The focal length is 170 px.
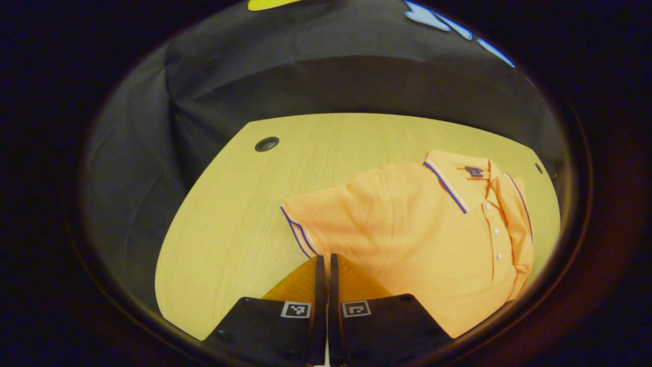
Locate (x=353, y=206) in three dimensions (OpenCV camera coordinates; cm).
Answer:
(3.0, 2.5, 17.9)

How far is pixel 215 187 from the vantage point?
254 mm

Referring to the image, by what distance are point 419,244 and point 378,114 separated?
1.143 ft

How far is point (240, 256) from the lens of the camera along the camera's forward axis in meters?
0.168

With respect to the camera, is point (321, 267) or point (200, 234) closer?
point (321, 267)

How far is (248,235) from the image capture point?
18.6 centimetres

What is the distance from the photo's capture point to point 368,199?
0.596 ft

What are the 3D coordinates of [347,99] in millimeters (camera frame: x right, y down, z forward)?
(50, -241, 341)

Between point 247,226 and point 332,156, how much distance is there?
182 millimetres

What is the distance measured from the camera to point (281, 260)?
0.162 m

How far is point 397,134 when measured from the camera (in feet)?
0.966

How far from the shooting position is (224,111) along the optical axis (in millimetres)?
400

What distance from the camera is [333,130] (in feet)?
1.063

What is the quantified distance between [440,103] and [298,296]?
49.2cm

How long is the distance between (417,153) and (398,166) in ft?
0.272

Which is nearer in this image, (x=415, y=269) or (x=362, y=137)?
(x=415, y=269)

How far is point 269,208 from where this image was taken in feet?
0.696

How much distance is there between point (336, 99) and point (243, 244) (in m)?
0.390

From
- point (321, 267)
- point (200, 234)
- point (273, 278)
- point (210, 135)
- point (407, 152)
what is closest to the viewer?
point (321, 267)

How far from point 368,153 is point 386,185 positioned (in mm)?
98

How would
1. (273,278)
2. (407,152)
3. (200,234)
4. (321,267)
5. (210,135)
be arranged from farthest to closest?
(210,135), (407,152), (200,234), (273,278), (321,267)

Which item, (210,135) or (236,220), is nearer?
(236,220)

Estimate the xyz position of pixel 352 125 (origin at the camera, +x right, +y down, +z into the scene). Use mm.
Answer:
(56, -153, 332)
